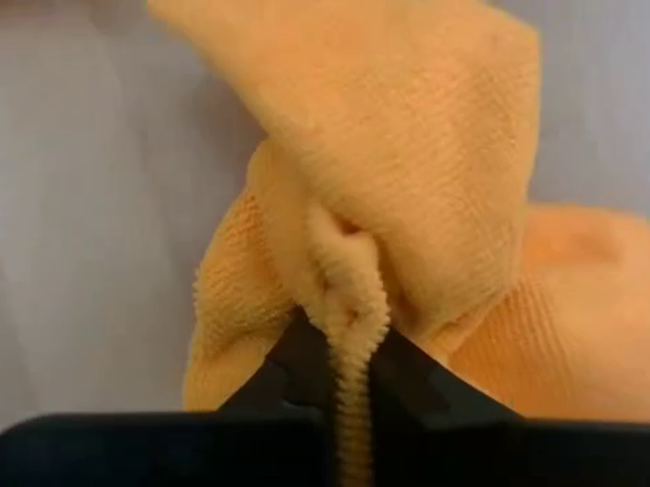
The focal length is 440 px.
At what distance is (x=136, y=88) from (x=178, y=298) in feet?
0.205

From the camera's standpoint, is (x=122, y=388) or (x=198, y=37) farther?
(x=122, y=388)

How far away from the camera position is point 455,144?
9.7 cm

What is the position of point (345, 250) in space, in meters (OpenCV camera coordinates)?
(0.004, 0.001, 0.087)

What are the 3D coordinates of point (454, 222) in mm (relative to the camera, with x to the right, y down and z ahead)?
(27, -4, 96)

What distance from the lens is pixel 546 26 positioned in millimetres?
150

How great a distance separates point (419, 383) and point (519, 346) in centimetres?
5.8

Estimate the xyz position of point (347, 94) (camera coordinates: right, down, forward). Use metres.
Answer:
(0.005, -0.032, 0.095)

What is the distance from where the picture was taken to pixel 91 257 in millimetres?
122

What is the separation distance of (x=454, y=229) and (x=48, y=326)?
0.364 feet

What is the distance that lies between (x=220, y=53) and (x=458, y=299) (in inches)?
2.99

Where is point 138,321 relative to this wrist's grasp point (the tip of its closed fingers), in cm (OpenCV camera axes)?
(-5.8, 0.3, 1.4)

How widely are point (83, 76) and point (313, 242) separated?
89mm

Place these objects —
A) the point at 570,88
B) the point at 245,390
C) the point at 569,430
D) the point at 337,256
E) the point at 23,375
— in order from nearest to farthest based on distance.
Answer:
the point at 569,430 < the point at 245,390 < the point at 337,256 < the point at 23,375 < the point at 570,88

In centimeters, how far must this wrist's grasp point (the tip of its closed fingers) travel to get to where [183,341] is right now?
4.9

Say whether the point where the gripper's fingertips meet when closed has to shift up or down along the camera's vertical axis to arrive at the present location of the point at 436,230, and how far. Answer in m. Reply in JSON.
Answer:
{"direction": "up", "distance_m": 0.022}

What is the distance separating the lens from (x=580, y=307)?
119mm

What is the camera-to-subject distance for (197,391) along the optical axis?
105mm

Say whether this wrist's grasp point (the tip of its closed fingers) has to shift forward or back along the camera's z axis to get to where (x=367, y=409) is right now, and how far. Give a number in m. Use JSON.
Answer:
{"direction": "back", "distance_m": 0.030}

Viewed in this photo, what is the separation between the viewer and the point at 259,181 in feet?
0.327

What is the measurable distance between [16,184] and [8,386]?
0.056m

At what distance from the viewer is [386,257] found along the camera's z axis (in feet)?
0.305

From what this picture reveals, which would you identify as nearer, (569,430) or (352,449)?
(569,430)

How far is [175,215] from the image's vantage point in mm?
127

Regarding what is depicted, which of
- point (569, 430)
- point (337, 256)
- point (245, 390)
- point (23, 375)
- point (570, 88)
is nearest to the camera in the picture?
point (569, 430)

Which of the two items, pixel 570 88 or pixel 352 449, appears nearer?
pixel 352 449

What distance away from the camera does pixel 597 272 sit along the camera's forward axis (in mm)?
127
